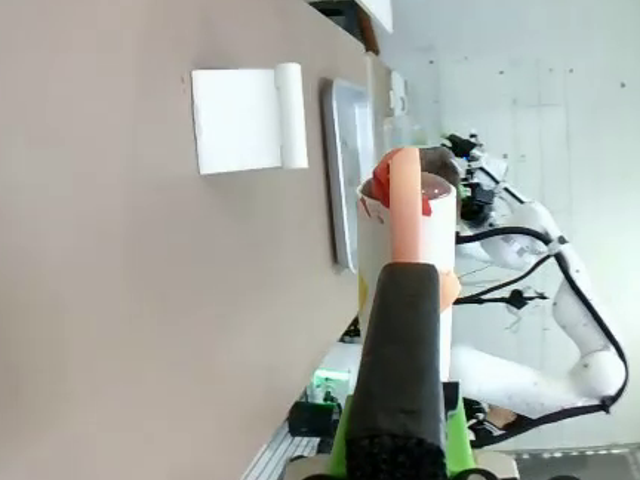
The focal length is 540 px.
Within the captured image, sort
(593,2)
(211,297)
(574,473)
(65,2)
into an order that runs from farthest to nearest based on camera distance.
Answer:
(574,473) > (593,2) > (211,297) > (65,2)

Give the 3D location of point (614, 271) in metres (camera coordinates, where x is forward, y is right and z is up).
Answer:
(3.483, 2.115, -0.224)

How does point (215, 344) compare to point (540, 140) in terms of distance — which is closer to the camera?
point (215, 344)

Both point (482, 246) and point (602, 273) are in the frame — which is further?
point (602, 273)

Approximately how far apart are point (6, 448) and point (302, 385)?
0.536 m

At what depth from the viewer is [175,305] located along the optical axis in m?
0.467

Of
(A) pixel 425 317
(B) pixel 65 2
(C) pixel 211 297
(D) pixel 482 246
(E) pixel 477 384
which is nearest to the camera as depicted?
(A) pixel 425 317

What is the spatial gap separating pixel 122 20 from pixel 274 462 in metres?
0.873

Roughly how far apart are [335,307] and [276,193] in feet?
1.041

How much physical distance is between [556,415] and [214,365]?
0.861m

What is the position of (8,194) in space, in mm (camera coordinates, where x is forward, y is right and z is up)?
(288, -189, 28)

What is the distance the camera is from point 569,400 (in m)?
1.053

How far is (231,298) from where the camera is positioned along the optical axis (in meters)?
0.575

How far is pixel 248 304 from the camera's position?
24.05 inches

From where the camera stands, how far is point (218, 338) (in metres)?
0.539

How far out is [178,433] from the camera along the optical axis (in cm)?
45.2

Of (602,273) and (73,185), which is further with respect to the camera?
(602,273)

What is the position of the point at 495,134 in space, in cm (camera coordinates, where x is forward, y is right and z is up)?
(363.6, 123.8, 75.9)

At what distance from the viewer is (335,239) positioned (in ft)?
3.173

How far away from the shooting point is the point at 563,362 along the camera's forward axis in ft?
11.545

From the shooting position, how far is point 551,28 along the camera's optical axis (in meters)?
3.347

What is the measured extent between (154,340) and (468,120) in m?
3.589

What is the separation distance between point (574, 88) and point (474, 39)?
787 mm
